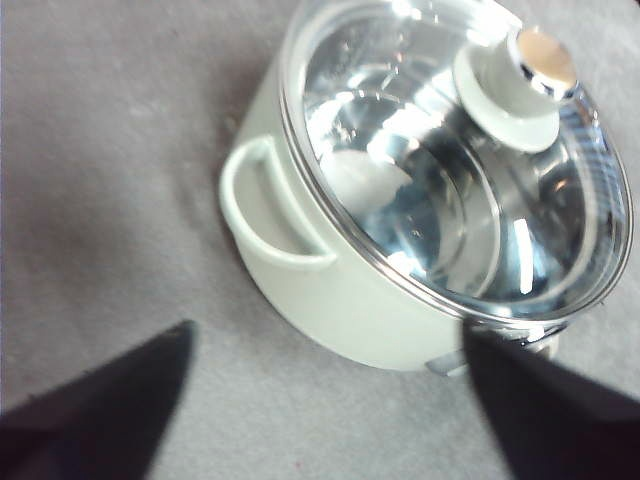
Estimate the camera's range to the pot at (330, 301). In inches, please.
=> 9.6
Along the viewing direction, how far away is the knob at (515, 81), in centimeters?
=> 21.2
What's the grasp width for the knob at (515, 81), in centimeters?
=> 5.4
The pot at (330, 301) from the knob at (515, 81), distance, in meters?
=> 0.141
